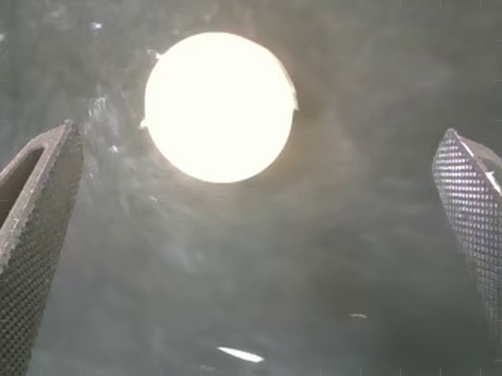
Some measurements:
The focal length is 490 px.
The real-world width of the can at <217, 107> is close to 3 inches.
